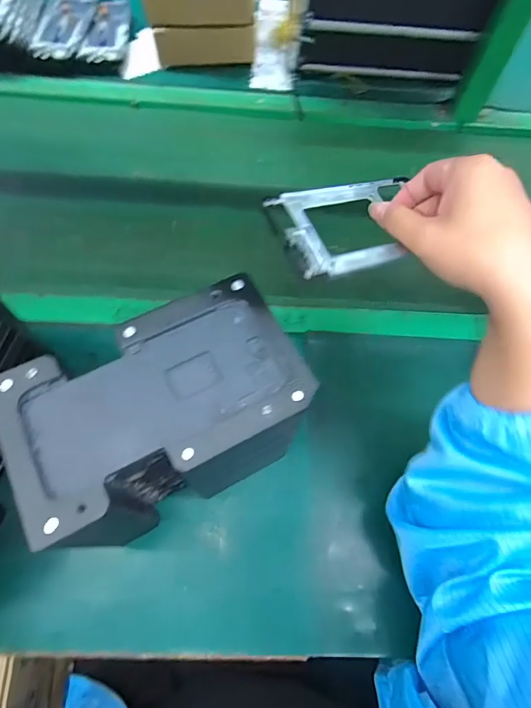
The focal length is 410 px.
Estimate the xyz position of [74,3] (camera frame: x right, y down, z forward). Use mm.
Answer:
(-318, -584, 680)

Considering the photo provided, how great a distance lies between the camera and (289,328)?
18.32 inches

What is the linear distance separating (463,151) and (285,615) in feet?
2.262

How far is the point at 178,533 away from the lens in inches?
14.85

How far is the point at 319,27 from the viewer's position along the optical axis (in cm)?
64.8

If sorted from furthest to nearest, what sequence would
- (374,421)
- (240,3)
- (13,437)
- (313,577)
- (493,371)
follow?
(240,3) → (374,421) → (313,577) → (493,371) → (13,437)

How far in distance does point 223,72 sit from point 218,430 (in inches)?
26.31

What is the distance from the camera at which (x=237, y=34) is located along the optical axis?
640 millimetres

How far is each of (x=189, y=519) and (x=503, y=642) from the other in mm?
254

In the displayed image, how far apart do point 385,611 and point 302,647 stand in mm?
80

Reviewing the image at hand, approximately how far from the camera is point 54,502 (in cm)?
23.4

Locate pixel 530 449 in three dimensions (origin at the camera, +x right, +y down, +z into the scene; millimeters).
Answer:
(166, 59, 255)

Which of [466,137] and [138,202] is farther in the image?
[138,202]

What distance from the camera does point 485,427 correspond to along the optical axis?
278 mm

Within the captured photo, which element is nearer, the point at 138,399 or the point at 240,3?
the point at 138,399

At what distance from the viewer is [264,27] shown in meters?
0.739

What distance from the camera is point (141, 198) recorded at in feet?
2.987

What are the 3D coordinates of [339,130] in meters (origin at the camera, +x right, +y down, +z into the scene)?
(0.125, -0.379, 0.691)

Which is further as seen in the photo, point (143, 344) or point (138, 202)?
point (138, 202)

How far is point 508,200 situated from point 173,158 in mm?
726

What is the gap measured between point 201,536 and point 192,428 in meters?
0.170

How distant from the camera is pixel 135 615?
13.91 inches

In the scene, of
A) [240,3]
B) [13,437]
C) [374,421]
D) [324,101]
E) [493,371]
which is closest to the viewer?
[13,437]
